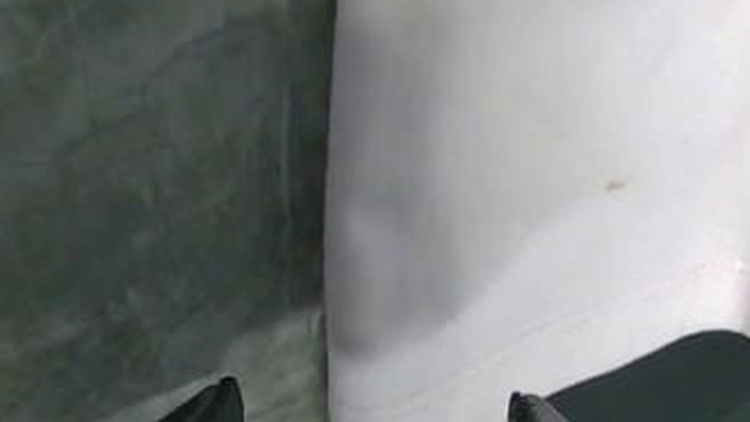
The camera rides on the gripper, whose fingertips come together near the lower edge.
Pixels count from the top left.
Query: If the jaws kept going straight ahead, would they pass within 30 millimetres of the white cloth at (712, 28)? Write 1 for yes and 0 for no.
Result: 0
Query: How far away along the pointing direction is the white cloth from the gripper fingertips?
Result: 75 millimetres.
